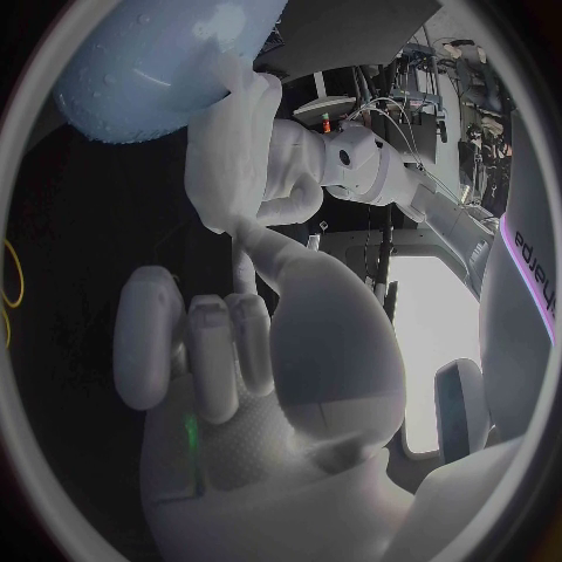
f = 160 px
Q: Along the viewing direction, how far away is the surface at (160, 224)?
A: Approx. 50.4 cm.
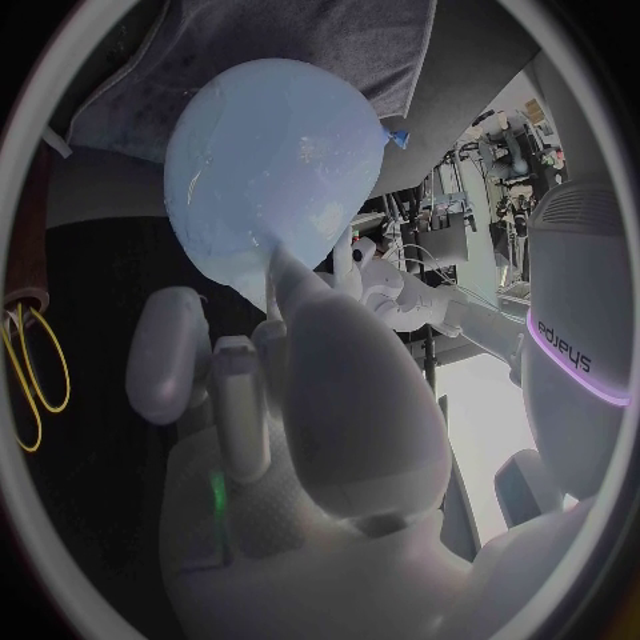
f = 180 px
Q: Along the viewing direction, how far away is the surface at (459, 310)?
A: Approx. 40.7 cm.
